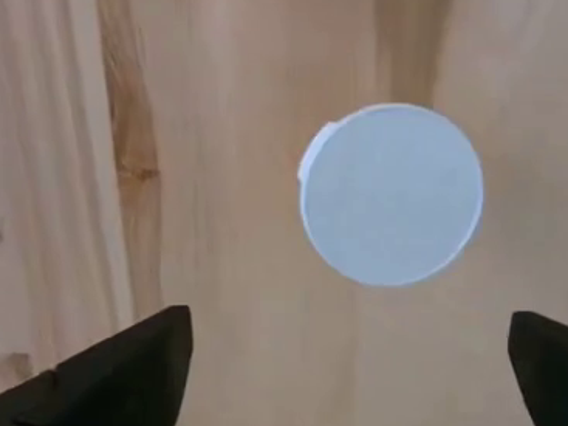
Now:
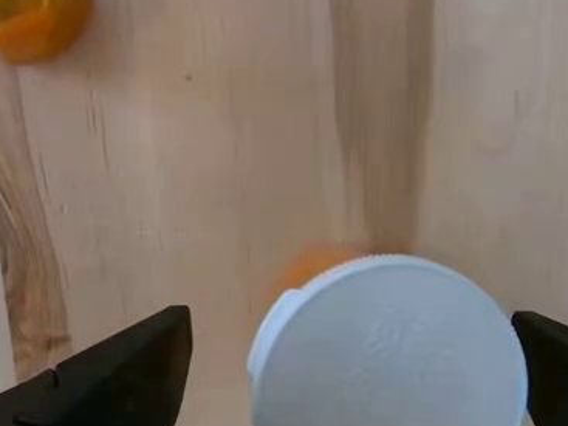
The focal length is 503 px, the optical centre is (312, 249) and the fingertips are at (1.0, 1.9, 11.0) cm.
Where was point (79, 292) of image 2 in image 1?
[166, 137]
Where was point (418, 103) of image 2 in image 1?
out of view
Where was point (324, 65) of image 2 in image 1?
out of view
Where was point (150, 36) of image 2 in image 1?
out of view
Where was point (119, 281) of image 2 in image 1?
[198, 128]
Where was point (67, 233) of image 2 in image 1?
[158, 90]
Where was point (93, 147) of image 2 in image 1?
[180, 21]
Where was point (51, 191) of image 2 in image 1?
[147, 55]
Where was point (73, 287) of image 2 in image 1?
[162, 133]
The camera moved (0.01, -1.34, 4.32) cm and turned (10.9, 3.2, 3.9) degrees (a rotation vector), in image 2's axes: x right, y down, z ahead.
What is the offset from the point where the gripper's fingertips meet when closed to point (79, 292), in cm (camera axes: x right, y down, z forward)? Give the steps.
In image 1: (166, 137)
Lens distortion: small
Without the rotation = (166, 137) rotated by (-10.9, -3.2, -3.9) degrees = (134, 244)
Shift in x = 134 − 79 = 55 px
Pixels from centre = 134 − 312 = -178 px
Depth = (focal length × move right − pixels from centre × move ahead) / shift = (503 × 0.01 − (-178) × 4.32) / 55 = (5.03 − (-768.96)) / 55 = 773.99 / 55 = 14.1 cm
Right of the camera = (x − centre x) × depth / focal length = (79 − 312) × 14.1 / 503 = -6.5 cm
Down from the camera = (y − centre y) × depth / focal length = (292 − 249) × 14.1 / 503 = 1.2 cm
Offset = (right, down, depth) − fingertips = (-6.5, 1.2, 14.1) − (1.0, 1.9, 11.0) = (-7.5, -0.7, 3.1) cm
Between the fingers? no
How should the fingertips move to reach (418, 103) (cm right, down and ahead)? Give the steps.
In image 1: out of view, so can't triangulate
Depth by eye ≈ 14.0 cm
Right of the camera = (x − centre x) × depth / focal length = (418 − 312) × 14.0 / 503 = 3.0 cm
Down from the camera = (y − centre y) × depth / focal length = (103 − 249) × 14.0 / 503 = -4.1 cm
Offset = (right, down, depth) − fingertips = (3.0, -4.1, 14.0) − (1.0, 1.9, 11.0) = (2.0, -6.0, 3.0) cm
Between the fingers? no
